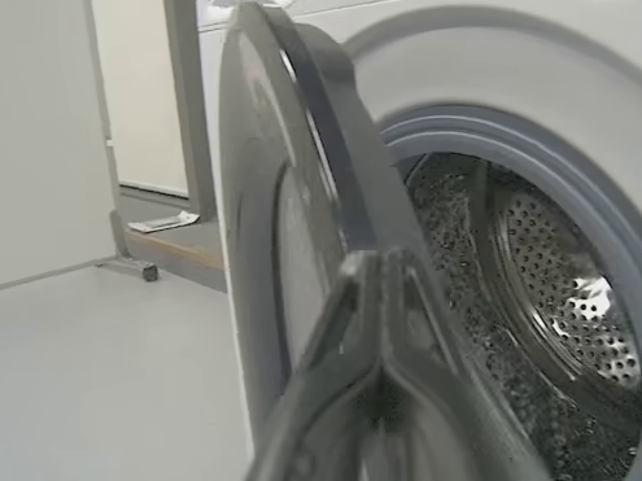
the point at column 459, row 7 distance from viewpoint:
14 inches
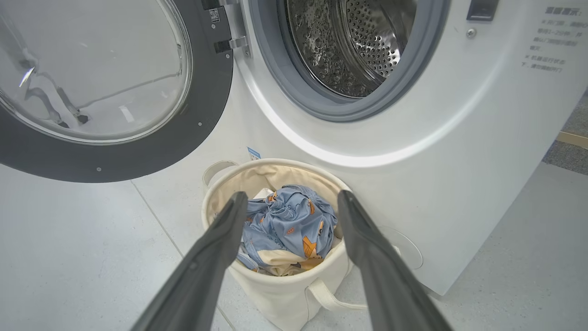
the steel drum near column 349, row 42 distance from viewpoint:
25 inches
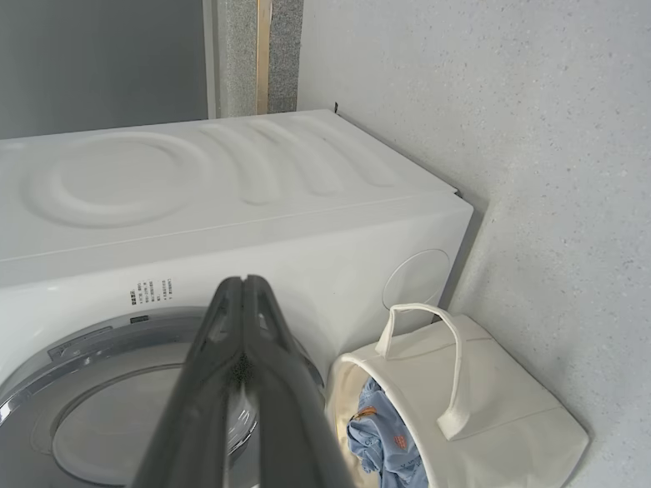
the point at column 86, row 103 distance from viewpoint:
41 inches
